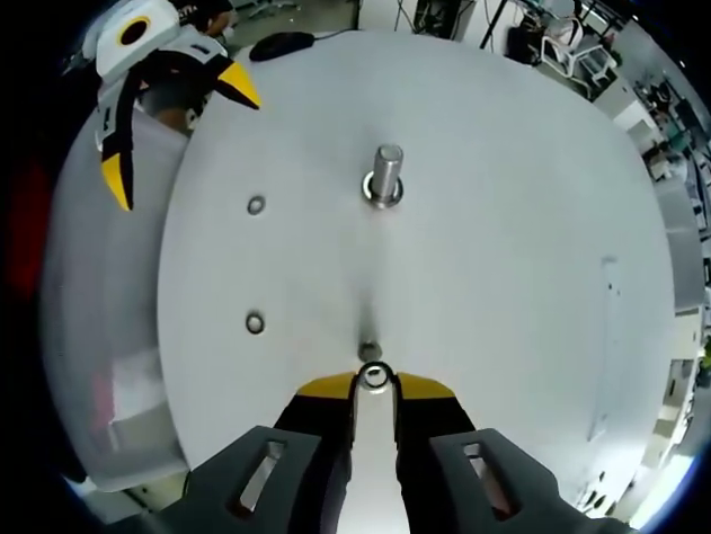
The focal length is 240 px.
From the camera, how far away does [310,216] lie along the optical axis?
0.691 ft

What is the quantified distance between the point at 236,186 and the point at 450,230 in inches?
8.63

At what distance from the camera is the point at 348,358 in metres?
0.19

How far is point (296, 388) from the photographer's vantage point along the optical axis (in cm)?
18.4

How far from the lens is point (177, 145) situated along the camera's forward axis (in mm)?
225

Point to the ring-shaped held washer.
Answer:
(375, 377)

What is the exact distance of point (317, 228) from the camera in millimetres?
209

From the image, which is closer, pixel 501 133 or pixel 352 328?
pixel 352 328

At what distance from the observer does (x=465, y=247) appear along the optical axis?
0.20 m

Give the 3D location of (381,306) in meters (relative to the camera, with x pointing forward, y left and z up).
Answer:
(0.196, -0.021, -0.033)

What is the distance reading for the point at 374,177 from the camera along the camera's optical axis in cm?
17.9

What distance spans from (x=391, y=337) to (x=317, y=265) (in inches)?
3.44

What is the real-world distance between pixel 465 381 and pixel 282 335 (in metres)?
0.17

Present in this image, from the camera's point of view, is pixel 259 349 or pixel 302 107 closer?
pixel 259 349

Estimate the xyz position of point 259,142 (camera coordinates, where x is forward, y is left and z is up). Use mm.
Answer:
(229, 109, 140)

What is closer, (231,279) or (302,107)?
(231,279)

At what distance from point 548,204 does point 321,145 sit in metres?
0.28

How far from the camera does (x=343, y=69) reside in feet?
0.83
